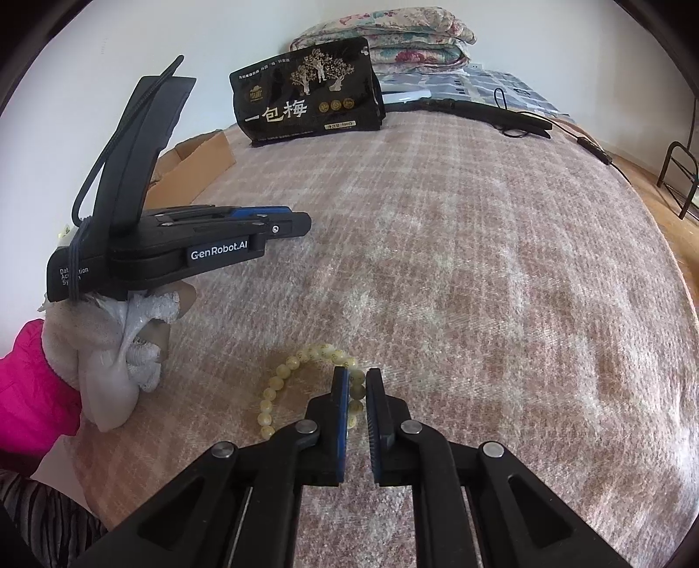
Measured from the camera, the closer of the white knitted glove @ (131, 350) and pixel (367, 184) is the white knitted glove @ (131, 350).
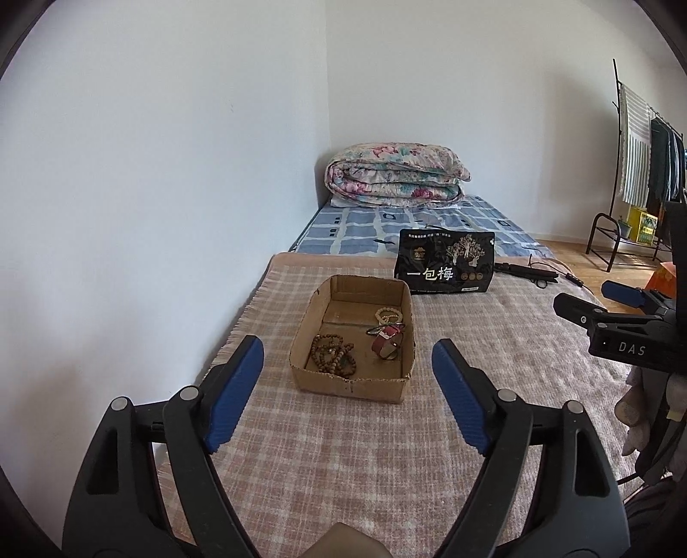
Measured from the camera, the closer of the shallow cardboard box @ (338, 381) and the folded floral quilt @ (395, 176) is the shallow cardboard box.
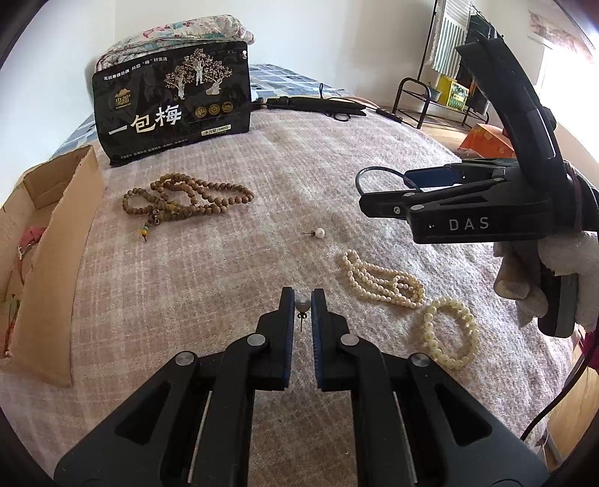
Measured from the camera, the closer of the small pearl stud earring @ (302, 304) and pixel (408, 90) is the small pearl stud earring @ (302, 304).
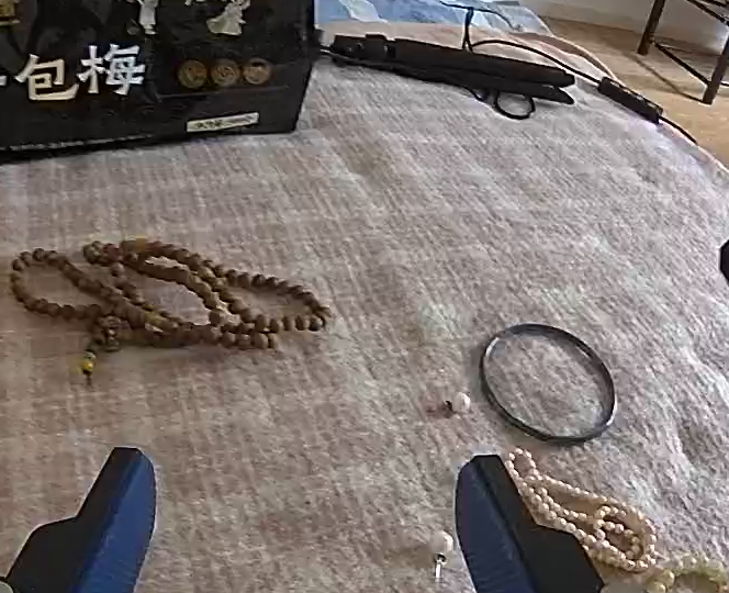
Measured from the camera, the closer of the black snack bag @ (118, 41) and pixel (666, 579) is pixel (666, 579).
